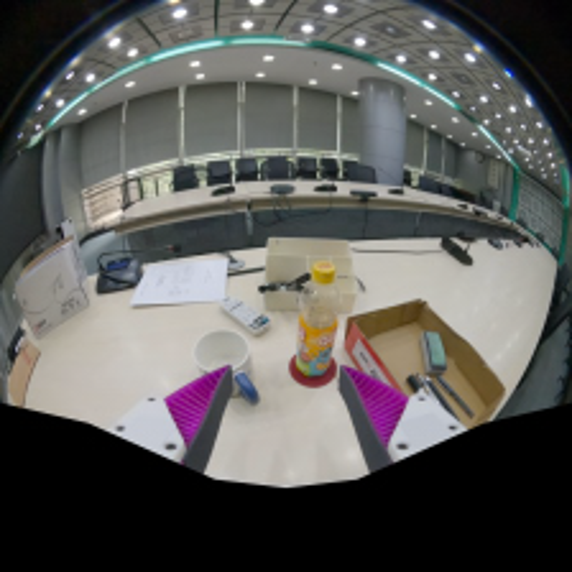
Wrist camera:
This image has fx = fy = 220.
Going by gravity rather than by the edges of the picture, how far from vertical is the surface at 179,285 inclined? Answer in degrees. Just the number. 87
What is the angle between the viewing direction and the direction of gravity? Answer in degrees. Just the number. 56
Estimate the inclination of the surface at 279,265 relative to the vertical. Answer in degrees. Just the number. 26
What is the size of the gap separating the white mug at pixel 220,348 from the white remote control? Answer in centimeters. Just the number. 6.9
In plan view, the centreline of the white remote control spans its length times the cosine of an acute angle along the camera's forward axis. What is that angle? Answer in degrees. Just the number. 52
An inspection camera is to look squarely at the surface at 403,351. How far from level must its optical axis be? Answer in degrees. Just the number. 90
